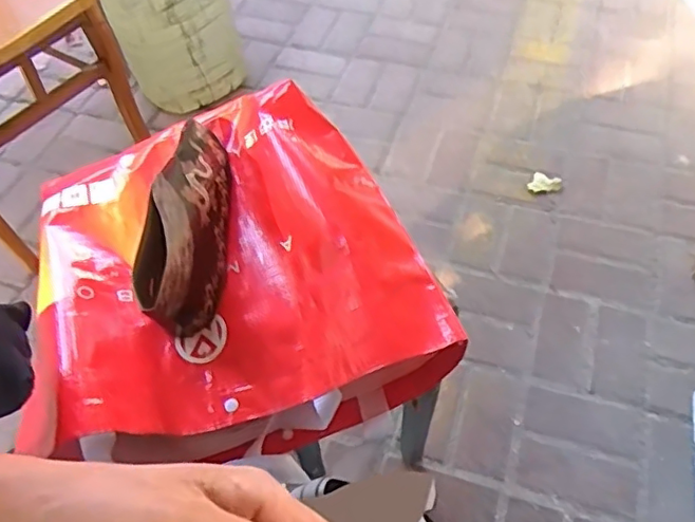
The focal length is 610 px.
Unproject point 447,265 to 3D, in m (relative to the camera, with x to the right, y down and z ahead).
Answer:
(0.195, 0.009, 1.187)

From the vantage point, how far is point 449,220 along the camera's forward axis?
1.230m

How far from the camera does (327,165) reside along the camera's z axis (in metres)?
0.605

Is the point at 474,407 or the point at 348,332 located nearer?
the point at 348,332

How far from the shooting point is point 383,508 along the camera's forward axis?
433 millimetres

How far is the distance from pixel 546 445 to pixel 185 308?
698mm

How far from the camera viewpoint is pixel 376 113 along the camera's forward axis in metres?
1.395

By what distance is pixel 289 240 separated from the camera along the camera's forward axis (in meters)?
0.572

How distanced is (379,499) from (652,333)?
31.88 inches

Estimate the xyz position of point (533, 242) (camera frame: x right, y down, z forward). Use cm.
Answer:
(36.4, -3.6, 118.6)

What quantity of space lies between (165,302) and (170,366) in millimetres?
78

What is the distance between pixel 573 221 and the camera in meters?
1.206

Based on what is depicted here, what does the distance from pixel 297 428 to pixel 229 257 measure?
17.1 centimetres

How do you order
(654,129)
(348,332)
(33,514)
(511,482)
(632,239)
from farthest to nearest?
(654,129) > (632,239) > (511,482) > (348,332) > (33,514)

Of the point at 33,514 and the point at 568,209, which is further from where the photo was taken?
the point at 568,209

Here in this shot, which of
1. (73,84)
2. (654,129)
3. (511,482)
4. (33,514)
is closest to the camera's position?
(33,514)

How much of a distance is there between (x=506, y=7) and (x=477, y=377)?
967 millimetres

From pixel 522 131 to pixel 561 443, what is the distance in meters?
0.684

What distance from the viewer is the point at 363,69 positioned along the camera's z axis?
1478 millimetres

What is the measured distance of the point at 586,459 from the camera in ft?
3.158

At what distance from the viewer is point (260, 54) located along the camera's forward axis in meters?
1.485

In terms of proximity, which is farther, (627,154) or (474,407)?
(627,154)

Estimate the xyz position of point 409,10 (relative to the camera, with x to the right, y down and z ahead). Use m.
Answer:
(0.157, -0.639, 1.550)
